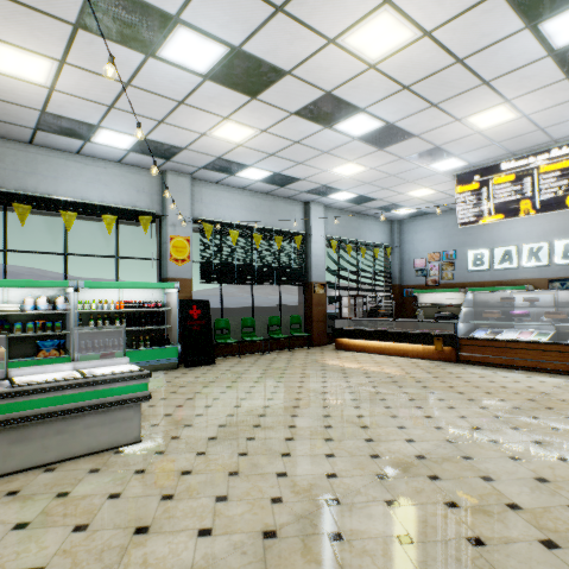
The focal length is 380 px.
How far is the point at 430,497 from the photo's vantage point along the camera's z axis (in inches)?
116

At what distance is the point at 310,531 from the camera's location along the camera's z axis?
2.53 meters

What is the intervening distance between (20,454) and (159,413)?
1.96m

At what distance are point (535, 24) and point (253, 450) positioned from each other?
6197 millimetres

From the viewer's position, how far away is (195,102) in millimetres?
6600

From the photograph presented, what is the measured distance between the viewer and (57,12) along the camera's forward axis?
454cm

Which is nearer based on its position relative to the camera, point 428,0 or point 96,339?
point 428,0

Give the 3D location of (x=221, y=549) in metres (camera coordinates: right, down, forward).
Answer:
(-0.40, 1.67, 2.36)

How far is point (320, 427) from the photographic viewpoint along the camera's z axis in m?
4.66

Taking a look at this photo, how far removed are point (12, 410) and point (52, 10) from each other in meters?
4.48

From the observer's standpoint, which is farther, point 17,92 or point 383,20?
point 17,92

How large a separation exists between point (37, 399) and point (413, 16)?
5971mm

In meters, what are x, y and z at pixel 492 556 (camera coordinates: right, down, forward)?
(1.25, 1.63, 2.25)

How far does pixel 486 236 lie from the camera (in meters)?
13.7

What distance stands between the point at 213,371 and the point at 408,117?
667 centimetres

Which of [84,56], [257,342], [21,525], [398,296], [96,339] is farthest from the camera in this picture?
[398,296]

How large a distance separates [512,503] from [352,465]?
1.30 meters

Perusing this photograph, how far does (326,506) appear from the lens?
112 inches

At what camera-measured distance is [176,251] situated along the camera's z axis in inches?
389

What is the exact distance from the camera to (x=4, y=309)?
23.9 ft

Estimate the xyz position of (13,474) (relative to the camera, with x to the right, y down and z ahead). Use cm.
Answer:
(-251, 176, 349)

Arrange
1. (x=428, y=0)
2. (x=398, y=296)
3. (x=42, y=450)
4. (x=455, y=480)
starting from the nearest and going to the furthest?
(x=455, y=480), (x=42, y=450), (x=428, y=0), (x=398, y=296)

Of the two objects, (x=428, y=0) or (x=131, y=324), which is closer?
(x=428, y=0)
